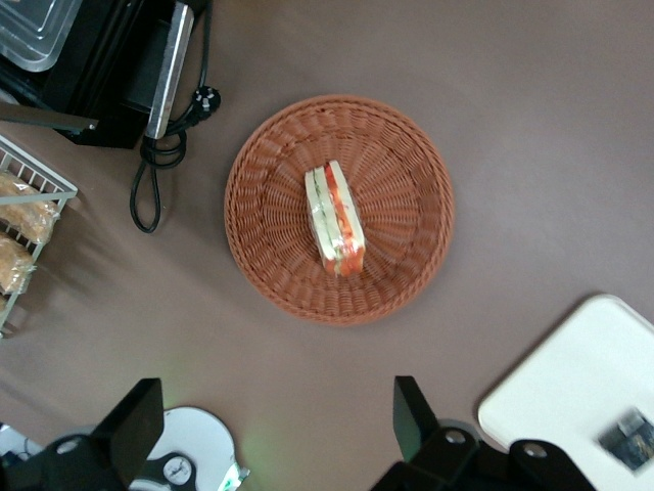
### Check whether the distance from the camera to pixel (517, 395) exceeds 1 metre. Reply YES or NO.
NO

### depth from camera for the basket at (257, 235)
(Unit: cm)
55.1

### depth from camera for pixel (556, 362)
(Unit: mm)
564

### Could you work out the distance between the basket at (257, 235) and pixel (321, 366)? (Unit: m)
0.226

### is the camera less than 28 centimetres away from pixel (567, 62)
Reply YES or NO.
NO

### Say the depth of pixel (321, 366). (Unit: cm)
61.2

